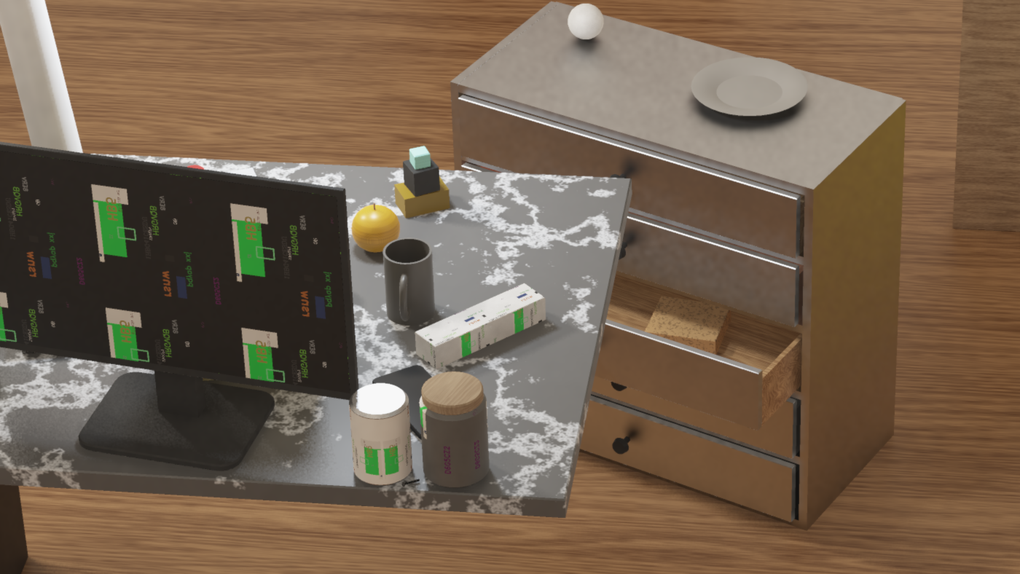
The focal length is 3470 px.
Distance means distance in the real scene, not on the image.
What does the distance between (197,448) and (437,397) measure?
0.338 m

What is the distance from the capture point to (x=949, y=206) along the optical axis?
6.252m

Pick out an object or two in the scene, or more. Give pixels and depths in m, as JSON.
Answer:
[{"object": "jar", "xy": [454, 430], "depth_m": 4.265}]

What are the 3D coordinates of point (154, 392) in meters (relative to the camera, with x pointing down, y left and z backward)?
(0.137, 0.461, -4.498)

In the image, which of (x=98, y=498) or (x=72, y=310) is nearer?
(x=72, y=310)

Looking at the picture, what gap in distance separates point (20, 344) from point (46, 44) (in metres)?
0.395

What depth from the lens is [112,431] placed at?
4.429m

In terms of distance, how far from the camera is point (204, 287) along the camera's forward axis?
169.90 inches

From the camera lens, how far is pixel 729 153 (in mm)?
5213

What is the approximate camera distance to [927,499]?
552.9 centimetres

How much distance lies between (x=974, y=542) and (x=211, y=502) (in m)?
1.217

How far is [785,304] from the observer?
5.245 m

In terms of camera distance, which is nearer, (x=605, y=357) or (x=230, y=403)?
(x=230, y=403)

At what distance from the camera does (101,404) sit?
448.0 centimetres

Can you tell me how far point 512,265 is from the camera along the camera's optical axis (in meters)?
4.742

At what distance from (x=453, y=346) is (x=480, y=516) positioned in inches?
40.49

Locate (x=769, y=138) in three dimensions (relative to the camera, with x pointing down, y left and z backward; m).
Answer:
(-0.224, -0.393, -5.245)

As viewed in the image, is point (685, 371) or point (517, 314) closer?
point (517, 314)
